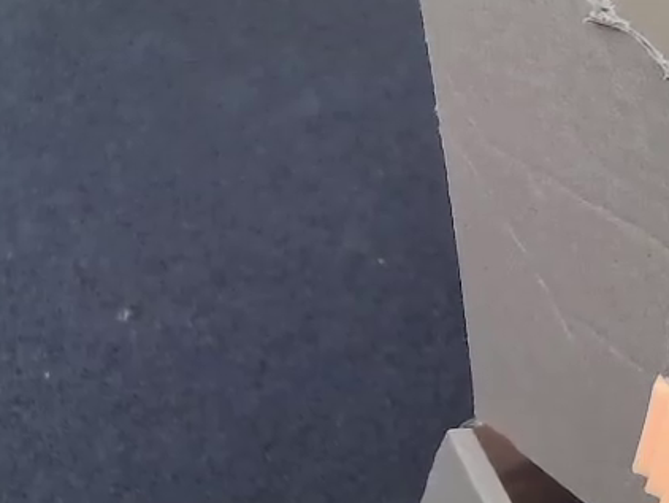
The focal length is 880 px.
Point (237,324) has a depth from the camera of 31 cm.
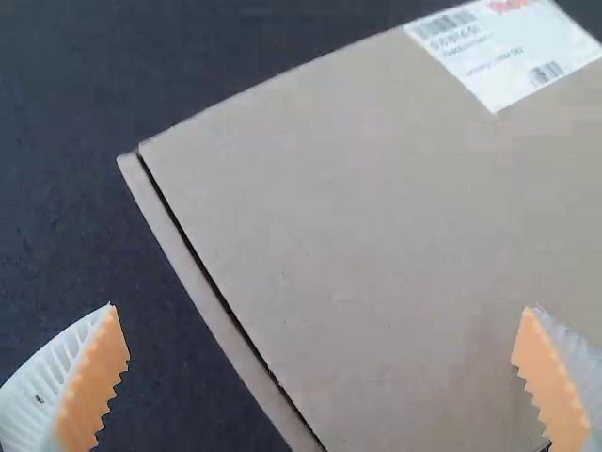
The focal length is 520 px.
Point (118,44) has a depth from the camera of 26 cm.
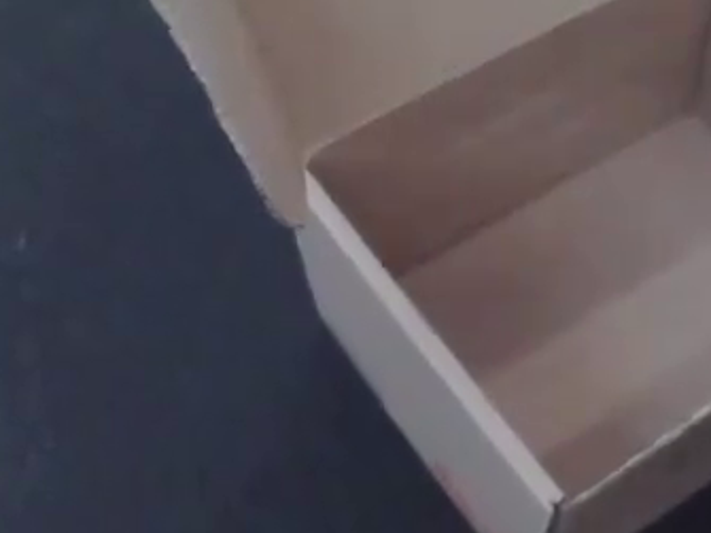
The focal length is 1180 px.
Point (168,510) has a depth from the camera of 37 cm.
